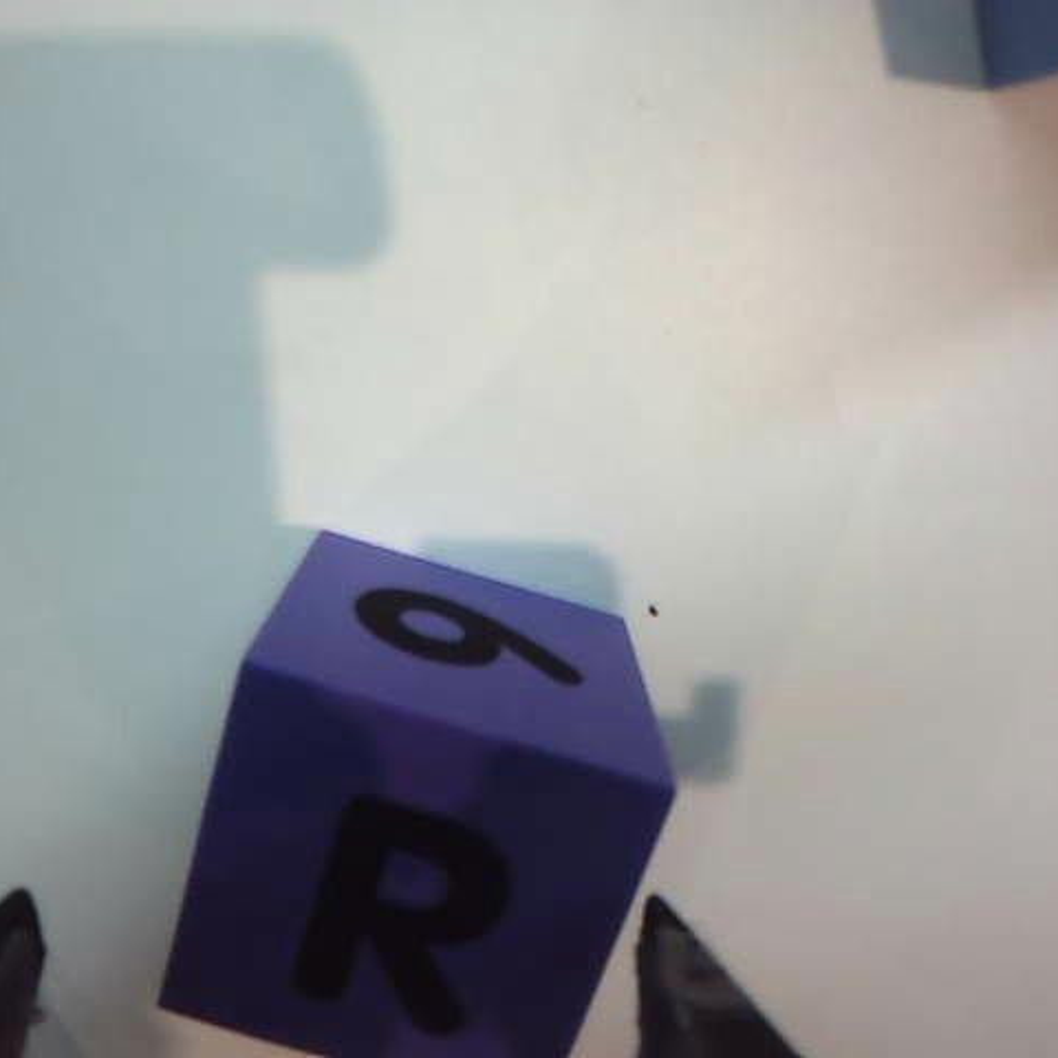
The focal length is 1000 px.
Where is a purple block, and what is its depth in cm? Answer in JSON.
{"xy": [439, 799], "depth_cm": 11.3}
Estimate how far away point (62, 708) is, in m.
0.172
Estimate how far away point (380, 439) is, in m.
0.153
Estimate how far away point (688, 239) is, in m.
0.141
